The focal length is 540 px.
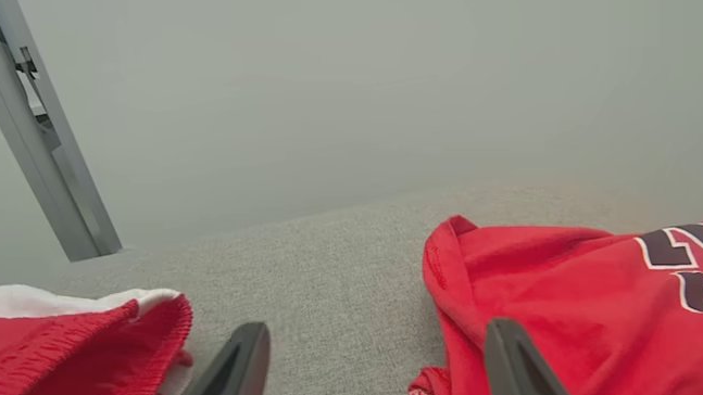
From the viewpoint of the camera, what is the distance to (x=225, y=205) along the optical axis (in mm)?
741

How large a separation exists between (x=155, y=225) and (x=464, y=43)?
0.466 meters

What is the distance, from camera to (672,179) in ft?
2.602

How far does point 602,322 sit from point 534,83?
0.574 meters

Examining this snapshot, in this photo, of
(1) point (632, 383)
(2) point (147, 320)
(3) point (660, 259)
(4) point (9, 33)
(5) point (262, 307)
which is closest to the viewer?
(1) point (632, 383)

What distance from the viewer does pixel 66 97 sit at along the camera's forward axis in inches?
26.45

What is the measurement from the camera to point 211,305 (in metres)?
0.326

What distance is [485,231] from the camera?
0.958 feet

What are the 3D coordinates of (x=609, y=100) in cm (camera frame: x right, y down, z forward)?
(34.6, -13.0, 73.8)

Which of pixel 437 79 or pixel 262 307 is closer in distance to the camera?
pixel 262 307

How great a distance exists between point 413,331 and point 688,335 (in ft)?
0.416

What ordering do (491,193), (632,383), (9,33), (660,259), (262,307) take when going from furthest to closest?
(9,33) → (491,193) → (262,307) → (660,259) → (632,383)

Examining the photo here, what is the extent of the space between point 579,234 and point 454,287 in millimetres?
94

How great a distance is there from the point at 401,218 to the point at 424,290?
11.1cm

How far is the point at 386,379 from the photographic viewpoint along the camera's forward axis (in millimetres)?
244

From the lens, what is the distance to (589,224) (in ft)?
1.181

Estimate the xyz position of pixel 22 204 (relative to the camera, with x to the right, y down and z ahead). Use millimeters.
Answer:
(-421, 10, 700)

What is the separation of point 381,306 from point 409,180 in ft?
1.520

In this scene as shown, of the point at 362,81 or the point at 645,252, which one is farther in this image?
the point at 362,81

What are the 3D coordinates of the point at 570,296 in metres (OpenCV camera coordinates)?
(0.098, 0.044, 0.232)

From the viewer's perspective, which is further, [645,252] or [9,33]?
[9,33]

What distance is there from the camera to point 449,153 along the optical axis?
0.745 m

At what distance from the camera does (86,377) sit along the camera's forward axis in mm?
202
